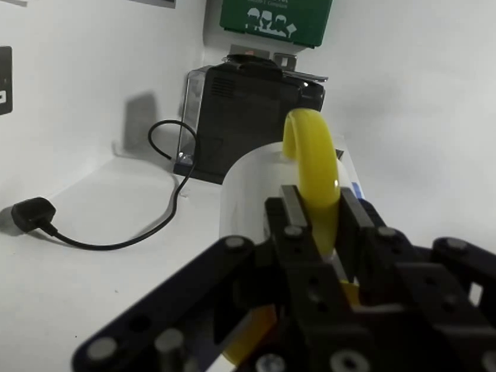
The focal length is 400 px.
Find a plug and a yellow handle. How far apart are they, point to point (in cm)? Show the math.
Plug: pixel (33, 213), depth ≈ 54.8 cm
Yellow handle: pixel (306, 142), depth ≈ 16.6 cm
Offset in the image plane ≈ 31.3 cm
Depth offset = 54.8 − 16.6 = 38.2 cm
Straight-line distance = √(offset in the image plane² + depth offset²) = √(31.3² + 38.2²) = 49.4 cm
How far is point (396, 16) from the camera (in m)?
1.32
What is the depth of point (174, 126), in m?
0.88
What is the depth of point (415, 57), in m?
1.34
